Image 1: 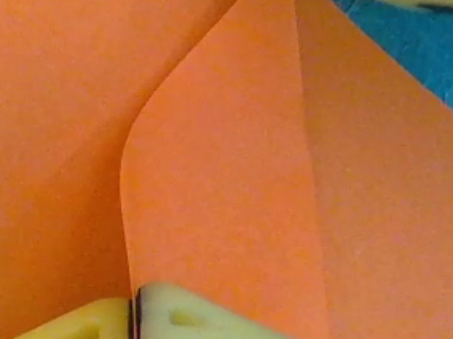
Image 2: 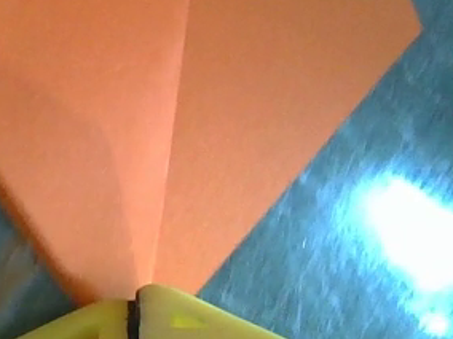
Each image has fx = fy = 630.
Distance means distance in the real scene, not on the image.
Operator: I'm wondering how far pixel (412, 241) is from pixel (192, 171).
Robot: About 2.8 inches.
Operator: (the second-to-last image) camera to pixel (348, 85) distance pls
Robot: About 4.9 inches.
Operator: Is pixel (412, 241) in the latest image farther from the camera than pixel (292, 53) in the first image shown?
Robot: Yes.
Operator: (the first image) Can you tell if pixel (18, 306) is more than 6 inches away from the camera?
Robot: No.
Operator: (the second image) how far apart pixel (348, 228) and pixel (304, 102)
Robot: About 1.2 inches.
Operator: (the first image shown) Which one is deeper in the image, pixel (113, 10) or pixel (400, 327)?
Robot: Pixel (400, 327).
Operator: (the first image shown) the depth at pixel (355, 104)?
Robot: About 4.9 inches.
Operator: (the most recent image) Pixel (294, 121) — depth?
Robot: About 4.7 inches.
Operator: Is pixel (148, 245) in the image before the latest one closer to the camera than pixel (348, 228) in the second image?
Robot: Yes.
